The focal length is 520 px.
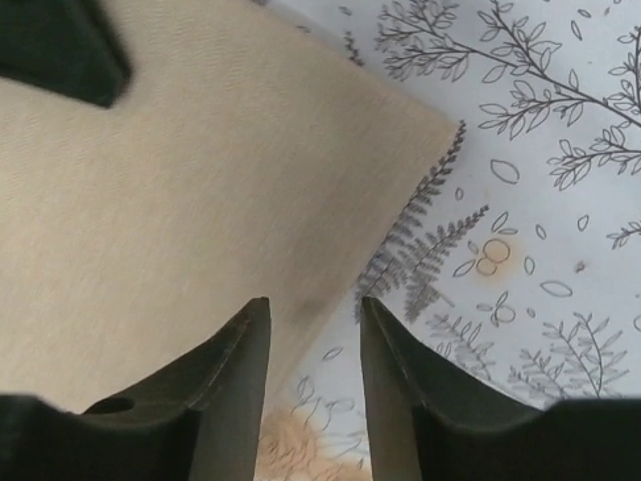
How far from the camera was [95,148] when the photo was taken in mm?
173

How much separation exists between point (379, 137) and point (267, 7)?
0.05m

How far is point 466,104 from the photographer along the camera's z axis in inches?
6.07

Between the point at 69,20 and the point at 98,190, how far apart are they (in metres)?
0.06

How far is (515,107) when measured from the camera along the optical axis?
15.2 cm

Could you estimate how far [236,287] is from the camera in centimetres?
18.7

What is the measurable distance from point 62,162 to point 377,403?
0.14 meters

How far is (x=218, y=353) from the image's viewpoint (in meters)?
0.10

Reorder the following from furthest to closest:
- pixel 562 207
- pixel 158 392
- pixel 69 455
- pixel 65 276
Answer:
pixel 65 276 → pixel 562 207 → pixel 158 392 → pixel 69 455

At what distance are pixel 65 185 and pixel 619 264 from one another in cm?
18.9

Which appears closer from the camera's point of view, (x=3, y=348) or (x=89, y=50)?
(x=89, y=50)

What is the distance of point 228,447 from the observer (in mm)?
89

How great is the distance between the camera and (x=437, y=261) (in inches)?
6.88

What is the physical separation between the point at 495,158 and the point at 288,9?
0.250 feet

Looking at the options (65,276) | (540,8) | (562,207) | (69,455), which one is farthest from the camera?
(65,276)

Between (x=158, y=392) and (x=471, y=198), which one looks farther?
(x=471, y=198)

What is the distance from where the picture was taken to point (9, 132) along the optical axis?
0.18m

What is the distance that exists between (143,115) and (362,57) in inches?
2.83

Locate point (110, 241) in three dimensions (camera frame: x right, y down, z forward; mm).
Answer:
(-76, 0, 187)

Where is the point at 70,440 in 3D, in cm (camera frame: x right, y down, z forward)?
(-2.0, 1.6, 4.1)

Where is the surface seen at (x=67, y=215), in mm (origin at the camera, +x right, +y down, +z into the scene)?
(-91, -9, 185)

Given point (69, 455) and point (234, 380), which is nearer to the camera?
point (69, 455)

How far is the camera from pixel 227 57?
156mm
